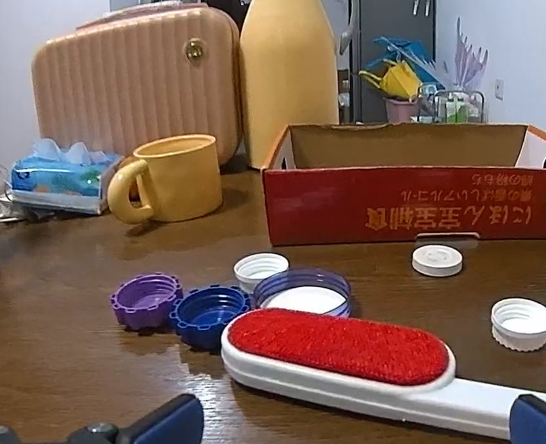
Pixel (260, 85) appears at a camera distance of 64.9 cm.
A string stretched from pixel (408, 24) to pixel (472, 221) would measure 295.5 cm.
The estimated depth of pixel (174, 252) from the camera is 45.7 cm.
Pixel (249, 200) is farther from the camera than pixel (393, 316) by 26.0 cm.
The camera sees pixel (63, 113) at a depth of 65.7 cm.
